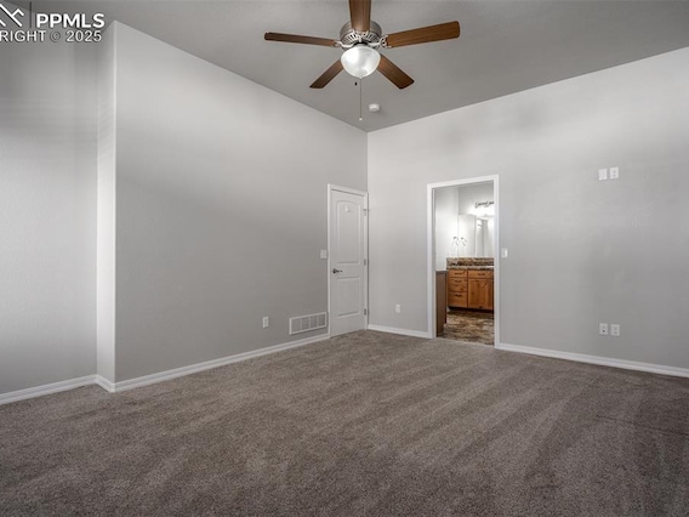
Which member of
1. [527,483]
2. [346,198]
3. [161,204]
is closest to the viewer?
[527,483]

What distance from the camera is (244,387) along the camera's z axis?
10.4 ft

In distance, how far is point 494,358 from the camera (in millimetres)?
4095

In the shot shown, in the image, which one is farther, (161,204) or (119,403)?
(161,204)

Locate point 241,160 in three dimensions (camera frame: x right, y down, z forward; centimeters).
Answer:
(-112, -106, 404)

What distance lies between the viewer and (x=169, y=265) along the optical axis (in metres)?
3.40

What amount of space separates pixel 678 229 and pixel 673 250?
0.19 meters

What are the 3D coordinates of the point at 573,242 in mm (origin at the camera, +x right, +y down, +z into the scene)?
(2479, -177, 4057)

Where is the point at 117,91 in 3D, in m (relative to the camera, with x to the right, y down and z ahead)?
(-1.89, -1.39, 3.07)

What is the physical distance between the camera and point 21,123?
2.89 meters

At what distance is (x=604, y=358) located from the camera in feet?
12.6

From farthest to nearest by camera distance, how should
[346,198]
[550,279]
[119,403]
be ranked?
[346,198] → [550,279] → [119,403]

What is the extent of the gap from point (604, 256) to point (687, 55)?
1970 mm

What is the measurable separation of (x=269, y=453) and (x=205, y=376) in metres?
1.59

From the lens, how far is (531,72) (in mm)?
3933

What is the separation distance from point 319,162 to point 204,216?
1.91m

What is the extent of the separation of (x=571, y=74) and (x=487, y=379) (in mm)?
3320

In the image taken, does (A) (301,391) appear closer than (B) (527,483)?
No

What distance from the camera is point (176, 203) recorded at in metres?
3.47

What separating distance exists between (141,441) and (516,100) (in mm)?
4957

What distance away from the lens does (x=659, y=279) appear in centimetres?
359

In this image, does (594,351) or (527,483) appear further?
(594,351)

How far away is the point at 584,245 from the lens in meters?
3.99
